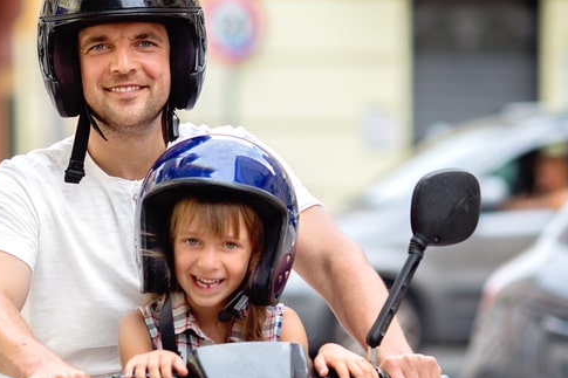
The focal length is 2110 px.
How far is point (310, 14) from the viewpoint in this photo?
2236cm

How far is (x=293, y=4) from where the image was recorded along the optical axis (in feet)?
73.3

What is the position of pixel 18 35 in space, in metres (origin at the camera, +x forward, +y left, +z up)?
(27.56, 3.47, 2.01)

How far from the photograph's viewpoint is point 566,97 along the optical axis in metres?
22.9

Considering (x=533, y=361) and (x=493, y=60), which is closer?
(x=533, y=361)

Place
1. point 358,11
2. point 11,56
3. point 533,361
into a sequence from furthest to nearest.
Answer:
point 11,56 > point 358,11 > point 533,361

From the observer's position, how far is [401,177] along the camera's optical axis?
656 inches

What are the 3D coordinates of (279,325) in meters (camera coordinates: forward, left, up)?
(3.58, 0.01, -0.23)

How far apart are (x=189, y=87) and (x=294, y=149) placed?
18.5m

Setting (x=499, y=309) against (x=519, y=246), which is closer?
(x=499, y=309)

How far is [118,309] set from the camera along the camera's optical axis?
378cm

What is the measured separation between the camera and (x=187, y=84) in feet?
12.8

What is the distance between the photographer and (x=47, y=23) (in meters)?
3.77

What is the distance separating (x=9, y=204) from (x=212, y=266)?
0.53 metres

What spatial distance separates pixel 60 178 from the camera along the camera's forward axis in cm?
386

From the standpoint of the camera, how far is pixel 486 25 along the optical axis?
75.5 feet

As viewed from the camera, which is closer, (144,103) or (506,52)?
(144,103)

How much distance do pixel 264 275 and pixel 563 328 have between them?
13.1 feet

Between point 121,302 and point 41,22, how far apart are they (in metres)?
0.52

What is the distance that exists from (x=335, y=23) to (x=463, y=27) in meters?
1.48

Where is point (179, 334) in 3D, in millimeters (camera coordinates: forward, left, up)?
(3530, 174, -243)

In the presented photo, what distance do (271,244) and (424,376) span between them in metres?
0.33

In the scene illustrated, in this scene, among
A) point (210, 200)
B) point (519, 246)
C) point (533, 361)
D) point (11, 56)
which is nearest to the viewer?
point (210, 200)
